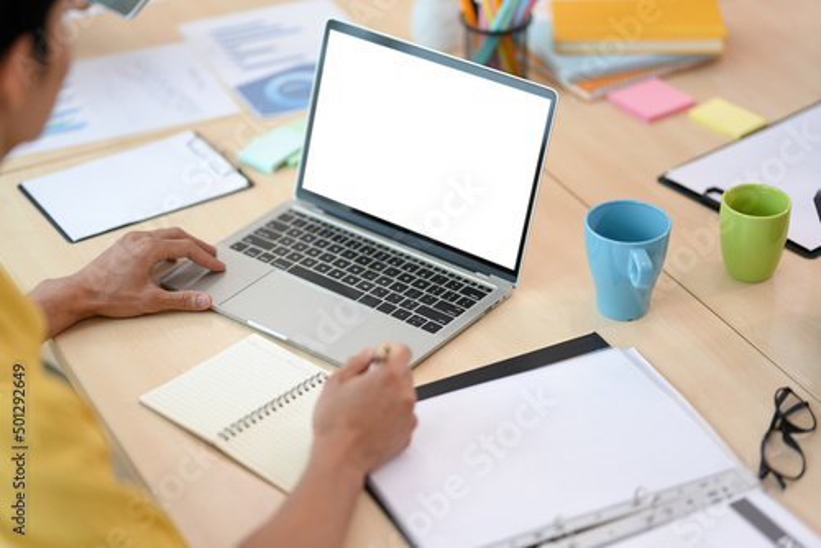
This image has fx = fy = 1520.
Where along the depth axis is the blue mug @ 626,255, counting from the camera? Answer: 58.1 inches.
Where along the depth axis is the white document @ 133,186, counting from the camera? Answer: 70.0 inches.
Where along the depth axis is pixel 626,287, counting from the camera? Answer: 58.9 inches.
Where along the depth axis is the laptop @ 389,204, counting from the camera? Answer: 63.9 inches.
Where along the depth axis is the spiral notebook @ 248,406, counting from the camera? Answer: 56.3 inches.
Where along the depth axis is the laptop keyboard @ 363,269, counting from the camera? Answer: 62.6 inches.
